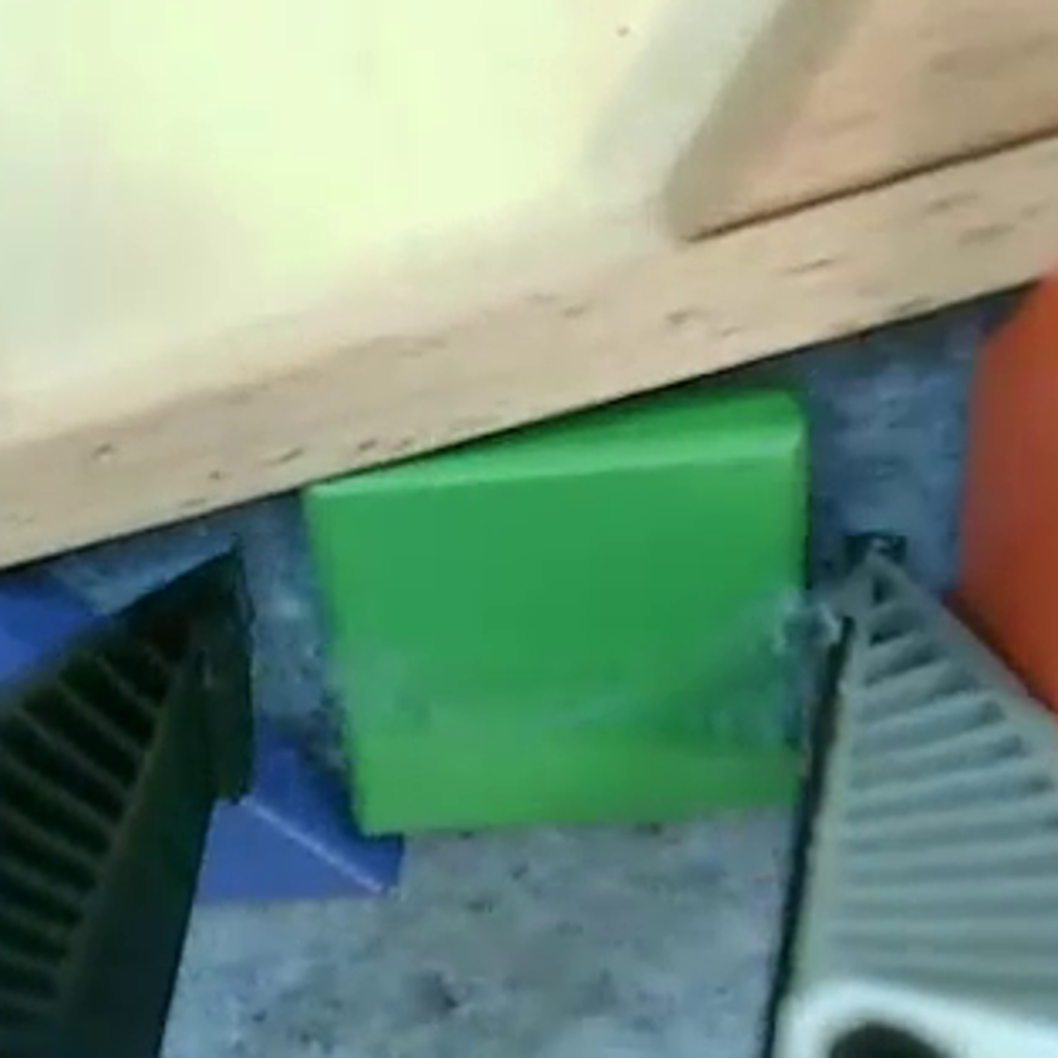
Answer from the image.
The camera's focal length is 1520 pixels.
the green square physical width: 3.3 cm
camera range to the green square: 10.8 cm
